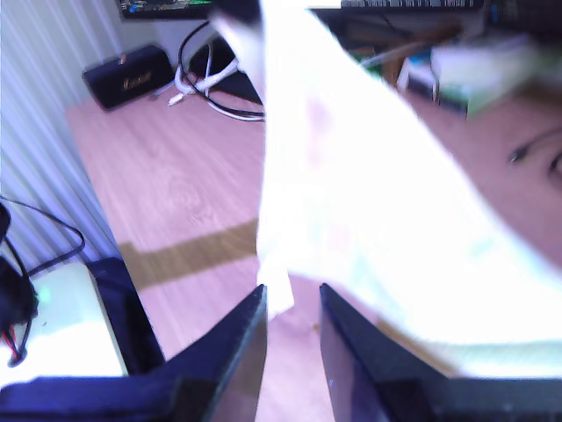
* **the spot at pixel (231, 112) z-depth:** 69.6 cm
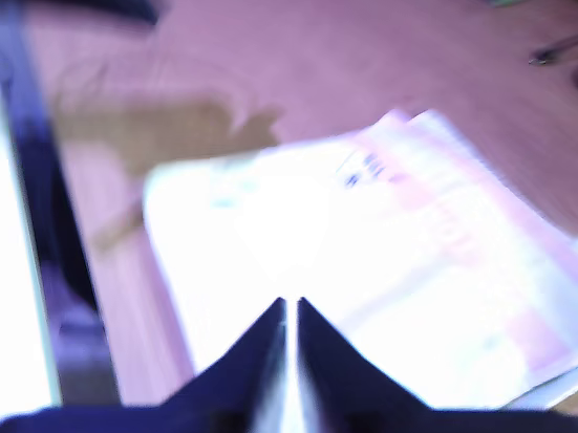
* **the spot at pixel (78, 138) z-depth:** 42.3 cm
